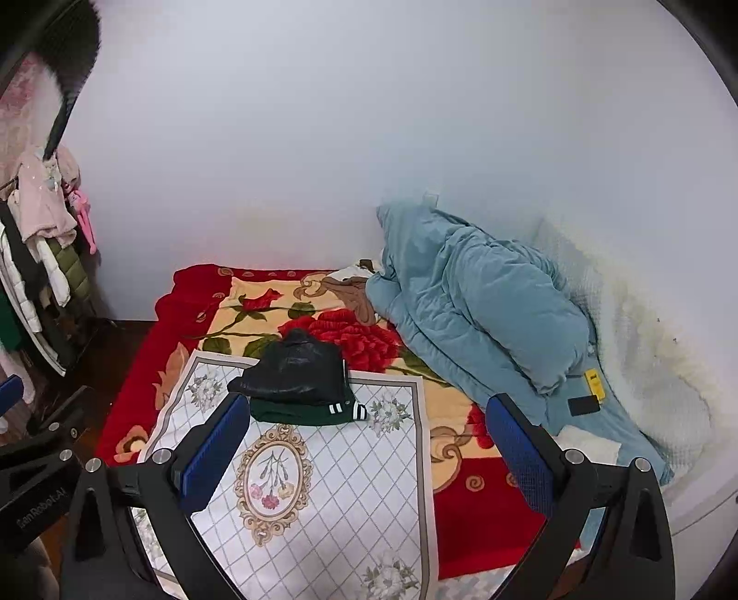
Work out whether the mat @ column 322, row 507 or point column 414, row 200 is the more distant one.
Point column 414, row 200.
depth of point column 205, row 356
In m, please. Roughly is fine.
1.06m.
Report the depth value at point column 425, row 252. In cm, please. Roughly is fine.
123cm.
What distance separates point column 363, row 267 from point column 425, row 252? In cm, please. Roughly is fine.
45cm.
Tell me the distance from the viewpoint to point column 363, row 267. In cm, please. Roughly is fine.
158cm.
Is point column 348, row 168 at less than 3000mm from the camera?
Yes.
